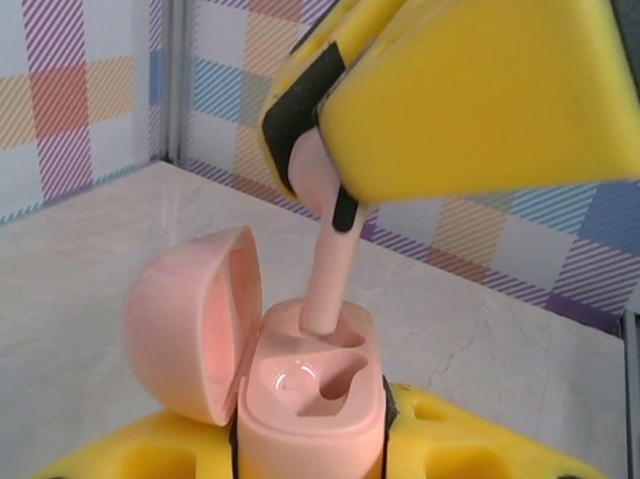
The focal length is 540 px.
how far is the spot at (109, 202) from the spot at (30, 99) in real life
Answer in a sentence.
The distance separating the spot at (30, 99) and the spot at (109, 202) is roughly 162 millimeters.

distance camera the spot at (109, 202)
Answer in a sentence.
Measured from the camera, the spot at (109, 202) is 722 millimeters away.

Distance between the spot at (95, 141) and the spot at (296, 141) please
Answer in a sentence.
As the crow flies, the spot at (95, 141) to the spot at (296, 141) is 771 millimeters.

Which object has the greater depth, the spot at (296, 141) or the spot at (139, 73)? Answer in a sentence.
Between the spot at (296, 141) and the spot at (139, 73), the one lying at greater depth is the spot at (139, 73).

